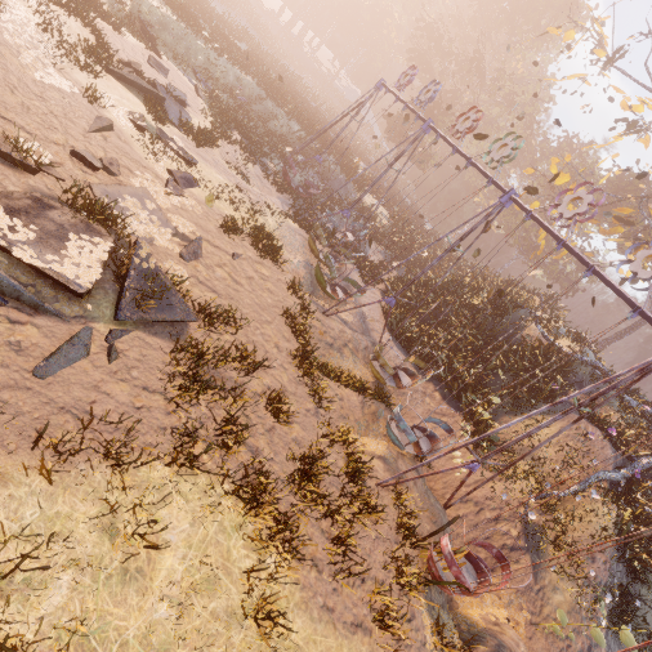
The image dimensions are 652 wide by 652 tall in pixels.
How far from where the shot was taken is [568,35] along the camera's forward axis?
22.5 metres

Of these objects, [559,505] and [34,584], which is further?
[559,505]

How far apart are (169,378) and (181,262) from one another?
366cm

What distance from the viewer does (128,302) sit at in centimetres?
705

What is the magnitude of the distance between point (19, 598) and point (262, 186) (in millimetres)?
17749

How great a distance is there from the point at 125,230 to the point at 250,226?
5633 mm

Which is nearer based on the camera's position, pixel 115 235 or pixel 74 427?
pixel 74 427

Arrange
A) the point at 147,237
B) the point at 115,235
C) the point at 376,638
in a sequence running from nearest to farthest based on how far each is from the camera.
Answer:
the point at 376,638, the point at 115,235, the point at 147,237

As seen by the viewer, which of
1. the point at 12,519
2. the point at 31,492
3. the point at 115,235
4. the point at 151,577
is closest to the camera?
the point at 12,519

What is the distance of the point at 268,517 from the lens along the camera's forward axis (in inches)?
231

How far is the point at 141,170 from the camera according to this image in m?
10.9

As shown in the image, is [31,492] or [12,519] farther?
[31,492]

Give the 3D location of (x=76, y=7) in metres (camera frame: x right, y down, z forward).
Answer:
(-8.54, -10.82, 14.30)

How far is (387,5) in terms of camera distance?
67.8 meters

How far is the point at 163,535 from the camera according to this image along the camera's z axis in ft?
16.3

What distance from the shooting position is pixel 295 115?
29037 mm

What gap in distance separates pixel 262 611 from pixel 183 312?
535 centimetres

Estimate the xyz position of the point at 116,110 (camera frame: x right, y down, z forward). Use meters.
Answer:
(-6.23, -6.35, 12.30)

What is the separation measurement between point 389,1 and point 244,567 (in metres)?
78.3

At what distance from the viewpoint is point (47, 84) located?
34.1ft

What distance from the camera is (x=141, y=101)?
14200mm

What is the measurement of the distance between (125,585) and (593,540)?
1389cm

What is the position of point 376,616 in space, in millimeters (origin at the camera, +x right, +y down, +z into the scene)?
(822, 4773, 6521)
